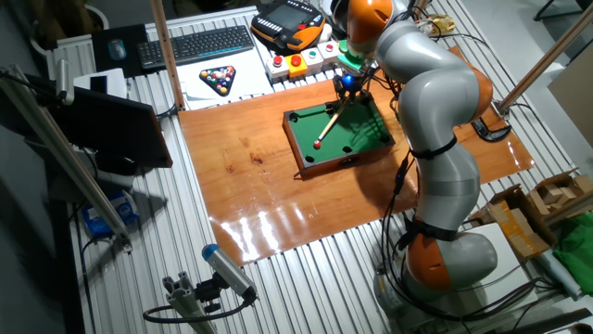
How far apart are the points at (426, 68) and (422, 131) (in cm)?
19.0
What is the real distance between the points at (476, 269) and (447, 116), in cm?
36.0
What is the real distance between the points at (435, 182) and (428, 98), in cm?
19.2
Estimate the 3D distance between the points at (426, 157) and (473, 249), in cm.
24.6
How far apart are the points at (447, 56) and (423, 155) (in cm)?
25.1
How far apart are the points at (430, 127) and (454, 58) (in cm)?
20.5
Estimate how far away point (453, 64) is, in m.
0.969
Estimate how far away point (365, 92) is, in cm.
142.3
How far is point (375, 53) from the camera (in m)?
1.098
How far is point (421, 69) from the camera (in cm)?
101.7
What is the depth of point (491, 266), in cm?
98.2
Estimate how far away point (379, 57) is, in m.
1.083
